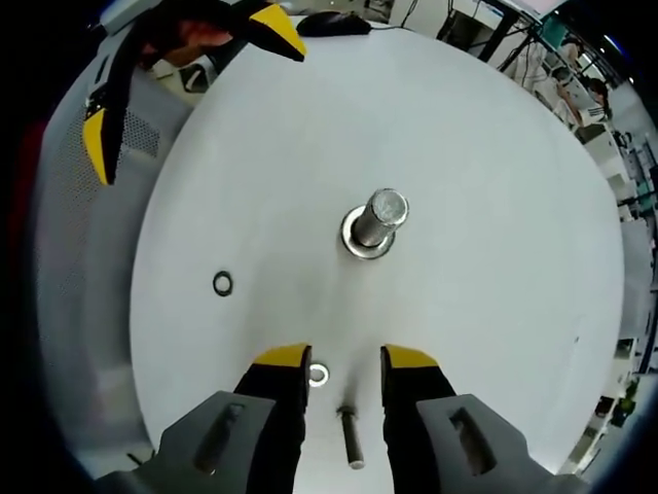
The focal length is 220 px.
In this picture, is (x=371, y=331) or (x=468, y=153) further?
(x=468, y=153)

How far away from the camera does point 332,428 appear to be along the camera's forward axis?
0.135 m

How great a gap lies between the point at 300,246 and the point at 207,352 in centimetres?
11.5

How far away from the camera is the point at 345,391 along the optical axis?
14.1cm

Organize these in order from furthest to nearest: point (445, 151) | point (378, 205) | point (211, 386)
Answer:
point (445, 151), point (211, 386), point (378, 205)

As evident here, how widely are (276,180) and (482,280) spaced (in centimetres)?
19.2

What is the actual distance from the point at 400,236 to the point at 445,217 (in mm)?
46

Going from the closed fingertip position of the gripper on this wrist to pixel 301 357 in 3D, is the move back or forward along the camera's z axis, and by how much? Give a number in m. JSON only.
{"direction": "back", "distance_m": 0.038}

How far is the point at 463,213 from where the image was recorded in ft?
0.542

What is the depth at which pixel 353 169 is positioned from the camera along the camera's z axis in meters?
0.164

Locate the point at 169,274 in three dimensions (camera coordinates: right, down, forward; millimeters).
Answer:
(-142, 19, 145)

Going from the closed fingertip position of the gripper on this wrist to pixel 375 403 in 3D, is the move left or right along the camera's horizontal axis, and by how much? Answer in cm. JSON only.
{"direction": "right", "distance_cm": 2.7}

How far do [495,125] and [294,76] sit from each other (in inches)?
9.84

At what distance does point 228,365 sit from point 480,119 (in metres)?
0.363

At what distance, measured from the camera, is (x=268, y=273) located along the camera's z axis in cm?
15.0

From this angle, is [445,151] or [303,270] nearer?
[303,270]

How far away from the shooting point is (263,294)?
148 millimetres

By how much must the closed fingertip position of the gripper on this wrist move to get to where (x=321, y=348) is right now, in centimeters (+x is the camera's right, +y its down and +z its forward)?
(-1.5, 0.7, 1.9)

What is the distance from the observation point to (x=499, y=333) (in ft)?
0.501

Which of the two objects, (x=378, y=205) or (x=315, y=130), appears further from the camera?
(x=315, y=130)

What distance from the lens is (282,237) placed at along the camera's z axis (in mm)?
154

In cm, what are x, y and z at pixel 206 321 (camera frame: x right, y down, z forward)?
(-10.1, 5.4, 14.2)

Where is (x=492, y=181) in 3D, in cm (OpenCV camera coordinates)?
(16.0, -7.2, 17.3)

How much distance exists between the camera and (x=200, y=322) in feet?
0.465

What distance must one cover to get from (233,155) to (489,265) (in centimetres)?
24.6

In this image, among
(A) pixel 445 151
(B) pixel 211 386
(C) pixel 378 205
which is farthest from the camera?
(A) pixel 445 151

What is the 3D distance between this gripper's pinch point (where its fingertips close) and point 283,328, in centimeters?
4.7
